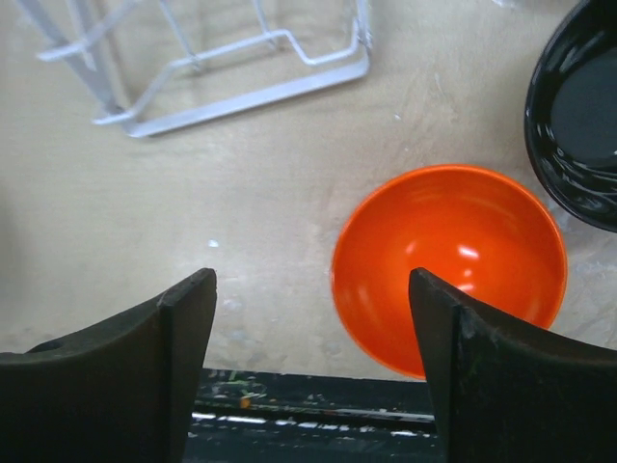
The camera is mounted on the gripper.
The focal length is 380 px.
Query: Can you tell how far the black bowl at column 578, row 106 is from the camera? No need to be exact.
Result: Roughly 196 millimetres
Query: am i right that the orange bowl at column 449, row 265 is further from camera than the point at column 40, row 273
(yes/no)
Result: No
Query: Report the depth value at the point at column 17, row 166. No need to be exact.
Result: Roughly 264 millimetres
